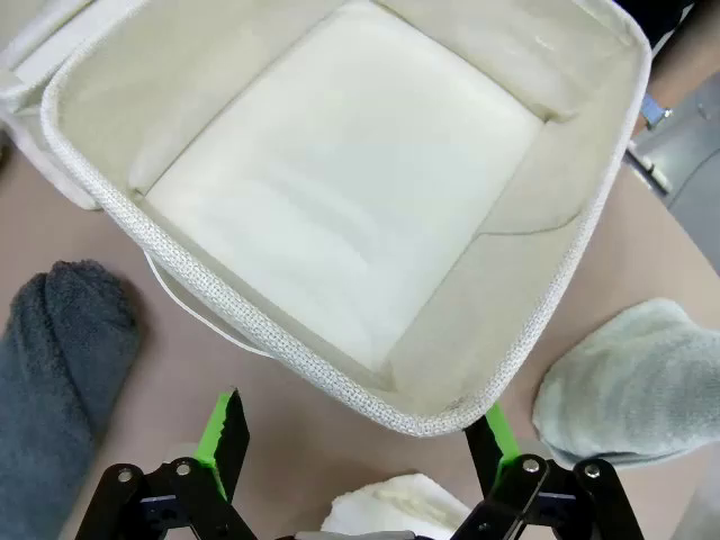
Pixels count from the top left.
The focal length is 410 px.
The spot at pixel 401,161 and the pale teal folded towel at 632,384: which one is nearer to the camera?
The pale teal folded towel at 632,384

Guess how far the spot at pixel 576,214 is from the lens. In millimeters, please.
~151 mm

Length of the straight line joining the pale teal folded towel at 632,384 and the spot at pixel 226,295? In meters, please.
~0.193 m

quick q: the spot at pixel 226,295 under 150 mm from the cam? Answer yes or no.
Yes

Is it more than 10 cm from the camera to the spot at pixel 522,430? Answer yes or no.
Yes

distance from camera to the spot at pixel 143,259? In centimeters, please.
~24.2 cm

